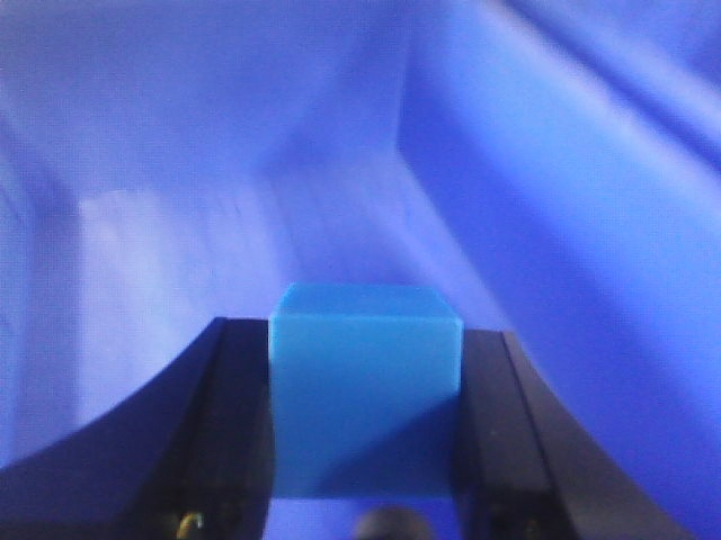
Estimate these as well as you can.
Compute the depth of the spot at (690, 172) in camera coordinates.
About 23.3 centimetres

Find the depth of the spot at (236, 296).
About 39.9 centimetres

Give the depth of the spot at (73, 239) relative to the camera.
About 42.8 centimetres

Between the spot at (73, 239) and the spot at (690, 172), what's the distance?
About 40.4 centimetres

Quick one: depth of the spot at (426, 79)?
About 43.0 centimetres

